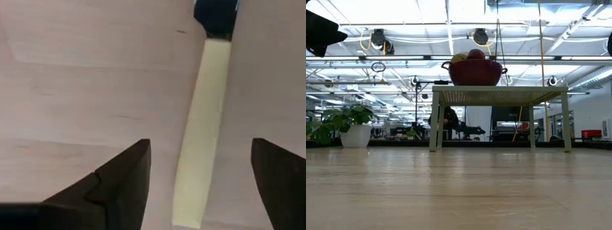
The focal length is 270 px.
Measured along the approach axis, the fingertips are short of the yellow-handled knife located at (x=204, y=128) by 2.5 cm.
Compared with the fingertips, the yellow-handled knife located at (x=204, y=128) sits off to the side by 0.4 cm to the right.
